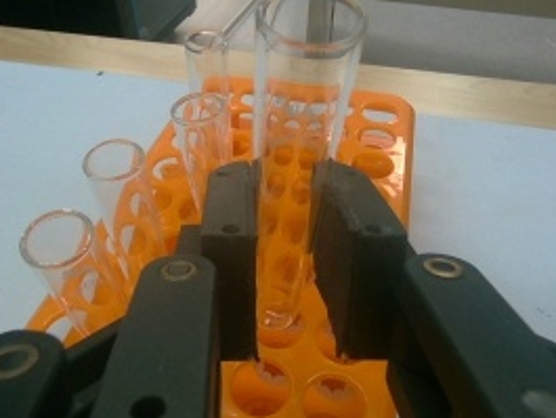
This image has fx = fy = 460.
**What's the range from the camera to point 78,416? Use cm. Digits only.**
6.0

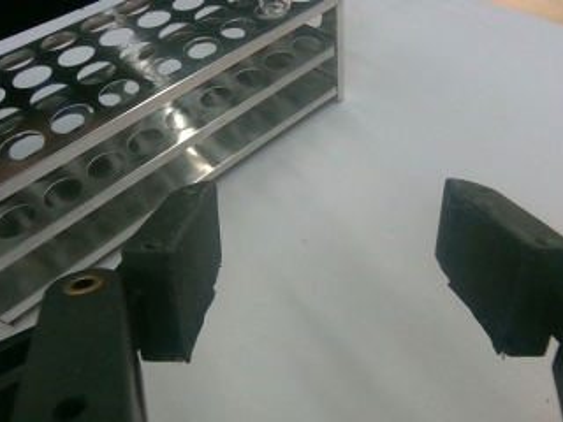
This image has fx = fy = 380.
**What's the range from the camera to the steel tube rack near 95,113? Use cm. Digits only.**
17.2

